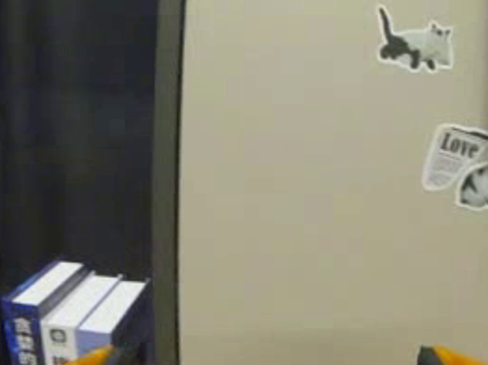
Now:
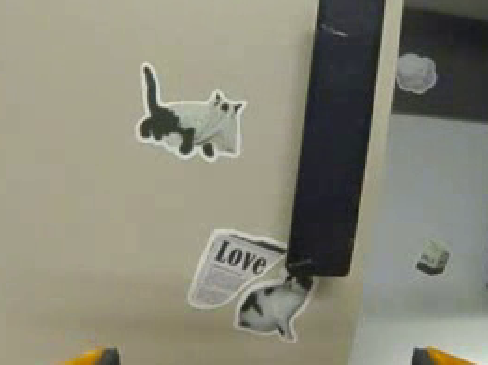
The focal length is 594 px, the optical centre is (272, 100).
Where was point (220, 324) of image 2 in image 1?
[445, 204]
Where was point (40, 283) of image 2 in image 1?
[306, 185]
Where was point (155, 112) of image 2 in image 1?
[390, 45]
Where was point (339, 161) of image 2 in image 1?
out of view
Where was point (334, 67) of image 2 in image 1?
out of view
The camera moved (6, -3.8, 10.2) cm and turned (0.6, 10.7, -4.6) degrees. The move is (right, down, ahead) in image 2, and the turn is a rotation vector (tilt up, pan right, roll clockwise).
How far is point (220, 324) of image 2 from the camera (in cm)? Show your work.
Match in image 1: (445, 204)
Lens distortion: too large to triangulate
Depth ≈ 27.1 cm
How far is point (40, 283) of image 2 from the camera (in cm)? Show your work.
Match in image 1: (306, 185)
Lens distortion: too large to triangulate
Depth ≈ 26.1 cm
